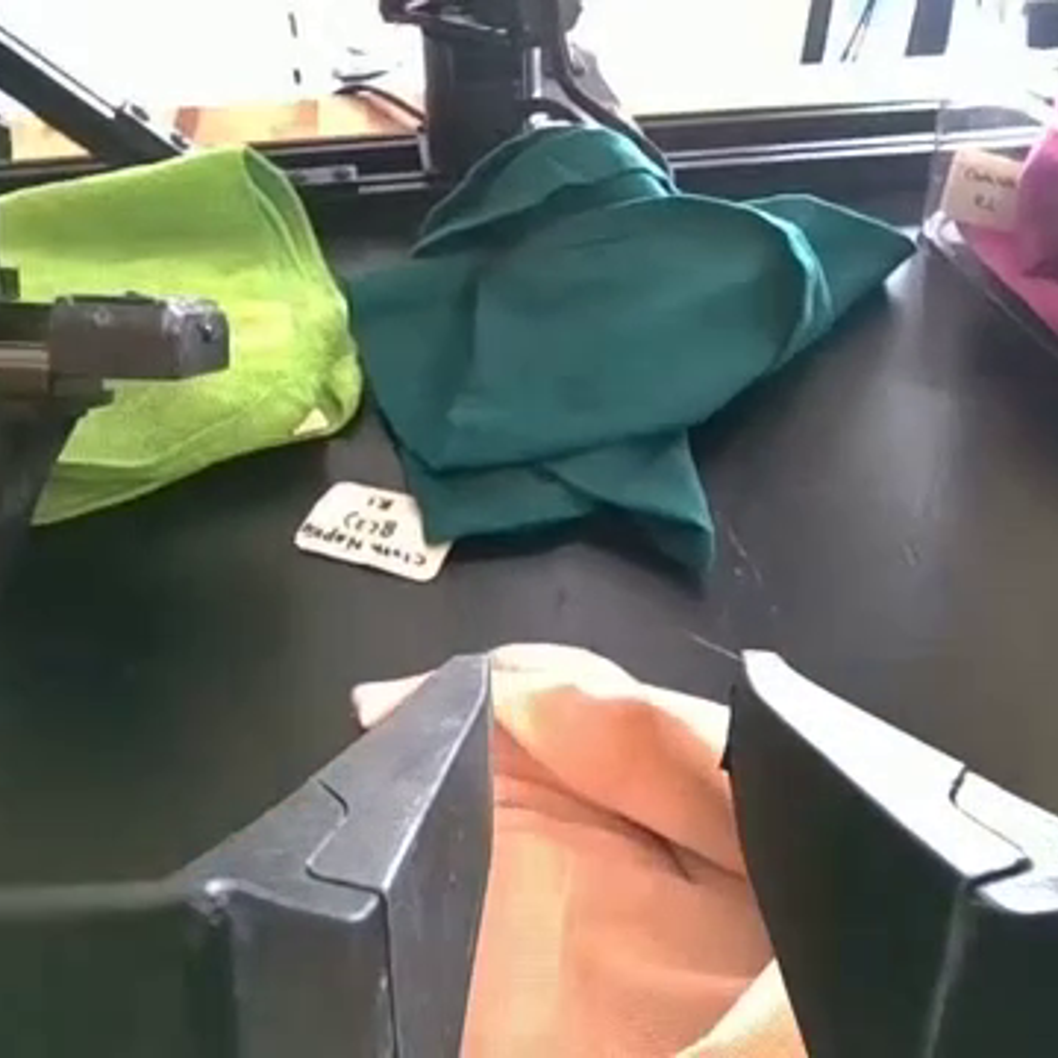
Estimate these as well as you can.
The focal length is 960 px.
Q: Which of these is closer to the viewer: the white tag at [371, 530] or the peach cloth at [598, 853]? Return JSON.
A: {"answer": "peach cloth"}
